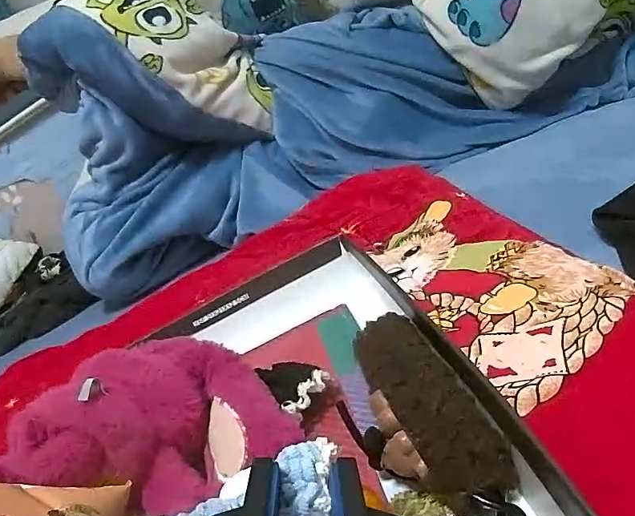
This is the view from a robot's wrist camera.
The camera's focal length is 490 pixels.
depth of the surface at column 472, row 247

0.331 m

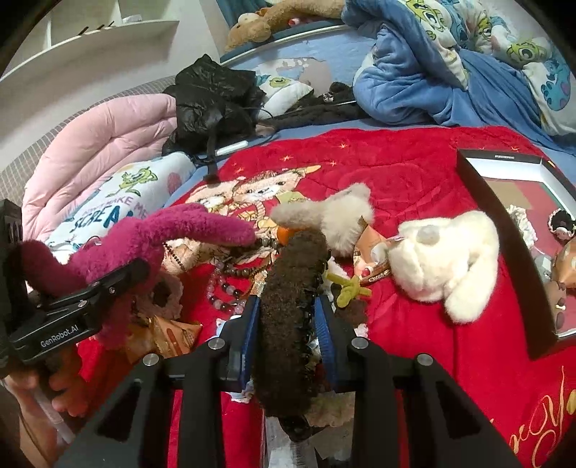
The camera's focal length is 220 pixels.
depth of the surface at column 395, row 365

0.066 m

